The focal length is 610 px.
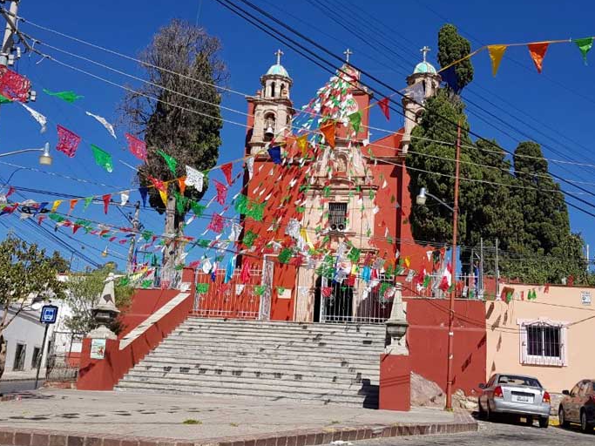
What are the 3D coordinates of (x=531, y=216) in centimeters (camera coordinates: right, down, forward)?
(1555, -44, 4026)

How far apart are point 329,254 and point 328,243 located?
234 centimetres

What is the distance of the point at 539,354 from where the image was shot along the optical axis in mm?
20964

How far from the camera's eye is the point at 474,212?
26.4m

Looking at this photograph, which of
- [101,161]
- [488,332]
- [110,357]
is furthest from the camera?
[488,332]

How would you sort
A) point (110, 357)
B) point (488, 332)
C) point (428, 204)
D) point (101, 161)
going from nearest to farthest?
1. point (101, 161)
2. point (110, 357)
3. point (488, 332)
4. point (428, 204)

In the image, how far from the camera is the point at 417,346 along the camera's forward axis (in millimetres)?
20736

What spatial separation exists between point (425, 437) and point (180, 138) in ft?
60.5

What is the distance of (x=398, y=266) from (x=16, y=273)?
46.3 feet

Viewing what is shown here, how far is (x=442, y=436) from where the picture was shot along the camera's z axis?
1091cm

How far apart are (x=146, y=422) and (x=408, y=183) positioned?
18.7 meters

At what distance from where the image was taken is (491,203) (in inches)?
1066

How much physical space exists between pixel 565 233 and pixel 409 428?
115ft

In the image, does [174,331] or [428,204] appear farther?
[428,204]

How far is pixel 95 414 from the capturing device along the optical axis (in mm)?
10460

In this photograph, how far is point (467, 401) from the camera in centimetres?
1990

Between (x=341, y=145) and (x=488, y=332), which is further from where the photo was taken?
(x=341, y=145)

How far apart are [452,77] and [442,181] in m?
13.8

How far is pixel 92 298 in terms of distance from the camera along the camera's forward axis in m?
36.2

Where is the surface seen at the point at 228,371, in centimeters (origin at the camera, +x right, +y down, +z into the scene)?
(-200, 431, 1769)

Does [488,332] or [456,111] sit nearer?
[488,332]

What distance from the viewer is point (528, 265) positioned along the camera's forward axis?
114 ft

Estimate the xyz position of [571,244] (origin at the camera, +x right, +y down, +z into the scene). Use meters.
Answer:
(18.82, 1.46, 41.75)
